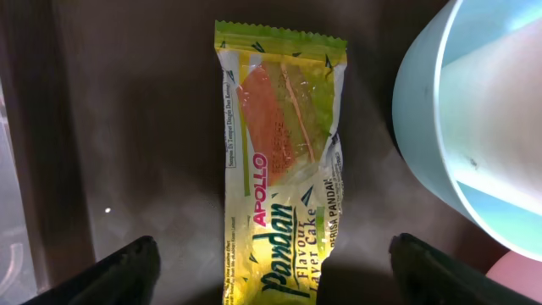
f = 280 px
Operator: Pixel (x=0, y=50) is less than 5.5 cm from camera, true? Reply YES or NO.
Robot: NO
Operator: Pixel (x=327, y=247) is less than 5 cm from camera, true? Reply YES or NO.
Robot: NO
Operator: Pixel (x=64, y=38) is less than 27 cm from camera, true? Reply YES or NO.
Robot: YES
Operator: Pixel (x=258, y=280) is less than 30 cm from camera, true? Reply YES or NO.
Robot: YES
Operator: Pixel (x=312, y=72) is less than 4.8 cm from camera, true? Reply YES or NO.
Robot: NO
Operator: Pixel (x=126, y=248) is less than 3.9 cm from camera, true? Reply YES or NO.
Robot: NO
